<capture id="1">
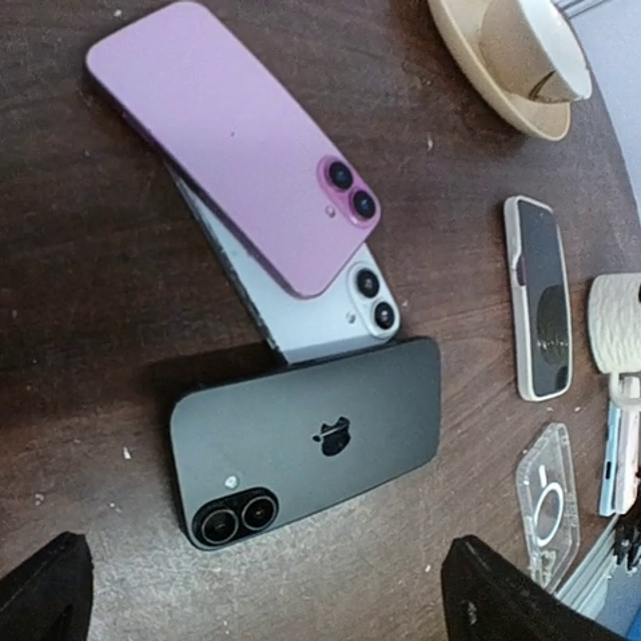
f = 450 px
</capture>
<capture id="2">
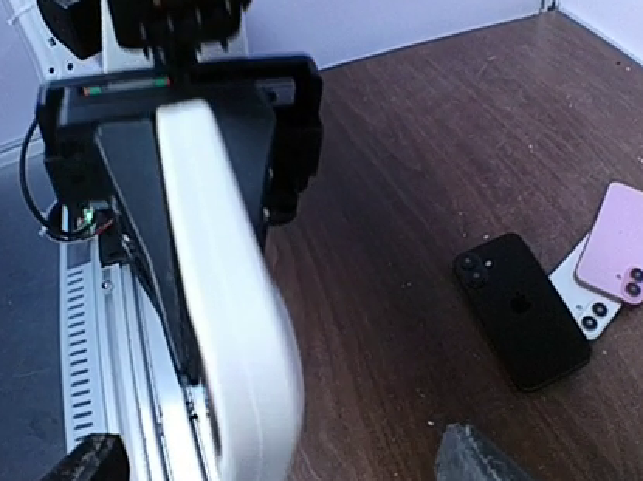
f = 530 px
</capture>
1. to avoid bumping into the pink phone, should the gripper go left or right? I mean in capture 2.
Left
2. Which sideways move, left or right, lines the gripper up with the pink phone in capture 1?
Left
